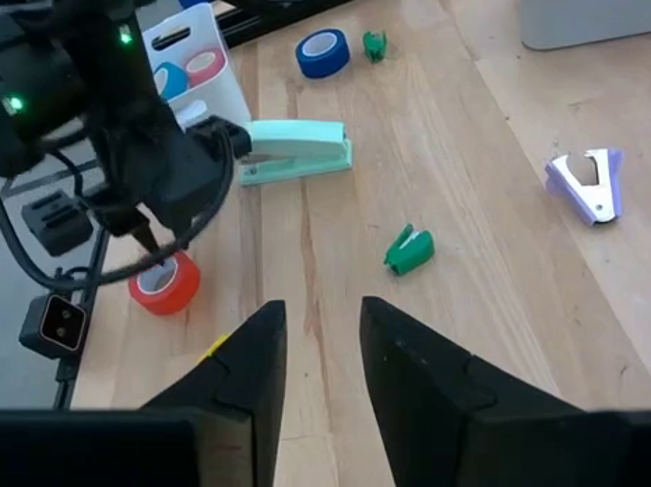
Query: right or left: where does the purple staple remover have to go to get to the red tape roll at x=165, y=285?
Result: Left.
Query: In the image, to move the red tape roll to the purple staple remover, is the direction down or up?
Result: Up.
